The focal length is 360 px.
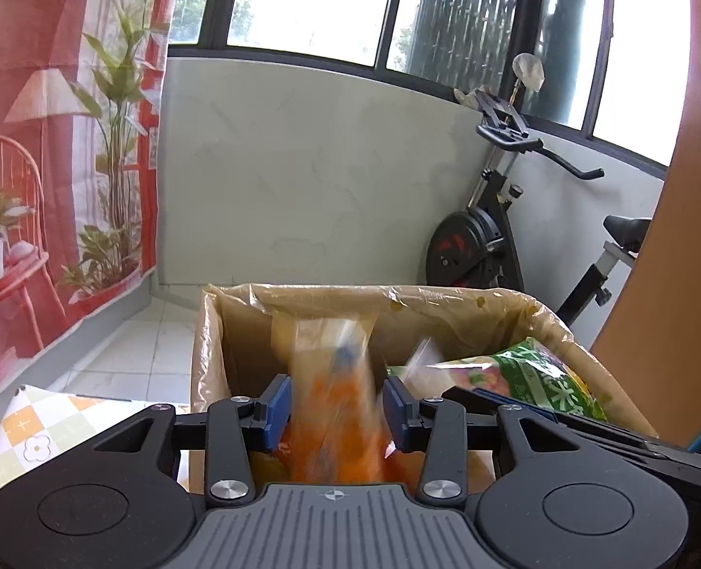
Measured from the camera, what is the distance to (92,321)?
0.932 m

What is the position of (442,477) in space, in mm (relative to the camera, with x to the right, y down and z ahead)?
(19, 38, 63)

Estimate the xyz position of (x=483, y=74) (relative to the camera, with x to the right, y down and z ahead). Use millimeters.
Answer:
(746, -1171, 1656)

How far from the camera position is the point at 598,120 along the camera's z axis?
3.671ft

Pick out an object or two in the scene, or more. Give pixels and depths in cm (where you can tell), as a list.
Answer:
- exercise bike (487,233): 142.5 cm
- checked tablecloth (29,430)
- orange snack packet (333,387)
- cardboard box (226,319): 23.4 cm

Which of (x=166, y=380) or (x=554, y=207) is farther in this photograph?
(x=554, y=207)

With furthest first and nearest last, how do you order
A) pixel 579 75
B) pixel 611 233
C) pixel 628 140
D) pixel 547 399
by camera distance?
pixel 579 75 > pixel 628 140 > pixel 611 233 > pixel 547 399

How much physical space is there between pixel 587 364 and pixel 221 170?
1419mm

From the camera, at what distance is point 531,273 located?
132.6cm

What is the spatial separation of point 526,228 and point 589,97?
68.5 cm

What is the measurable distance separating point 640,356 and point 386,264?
4.523ft

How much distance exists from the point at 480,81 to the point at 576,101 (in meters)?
0.582

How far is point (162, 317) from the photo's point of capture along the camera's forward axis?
1.244 metres

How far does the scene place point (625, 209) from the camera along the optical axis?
0.901m

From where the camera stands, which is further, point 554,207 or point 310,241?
point 310,241

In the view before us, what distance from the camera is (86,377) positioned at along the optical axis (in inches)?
35.00

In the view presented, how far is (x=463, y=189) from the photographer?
1.715 meters

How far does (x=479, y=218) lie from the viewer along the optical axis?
1.485m
